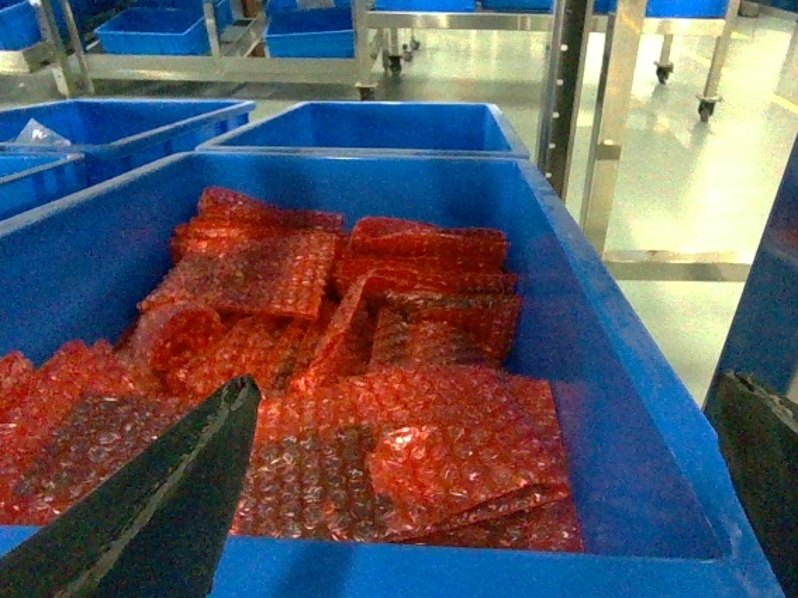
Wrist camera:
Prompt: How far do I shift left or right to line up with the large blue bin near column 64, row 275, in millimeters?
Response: Left: 256 millimeters

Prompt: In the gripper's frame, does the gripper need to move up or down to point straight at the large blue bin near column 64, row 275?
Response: Down

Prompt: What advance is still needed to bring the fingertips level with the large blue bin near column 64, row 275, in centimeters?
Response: About 24.1 centimeters

